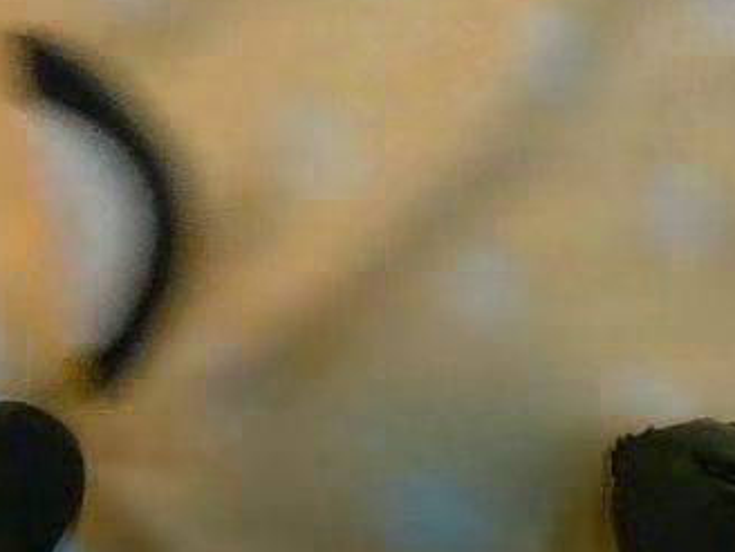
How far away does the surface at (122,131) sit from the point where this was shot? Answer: About 110 millimeters from the camera.
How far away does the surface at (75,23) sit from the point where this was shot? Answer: About 113 millimeters from the camera.
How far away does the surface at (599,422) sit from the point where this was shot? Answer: About 111 millimeters from the camera.
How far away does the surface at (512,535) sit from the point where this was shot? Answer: About 108 millimeters from the camera.
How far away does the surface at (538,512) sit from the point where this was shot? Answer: About 109 millimeters from the camera.
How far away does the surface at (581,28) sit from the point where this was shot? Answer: About 120 millimeters from the camera.
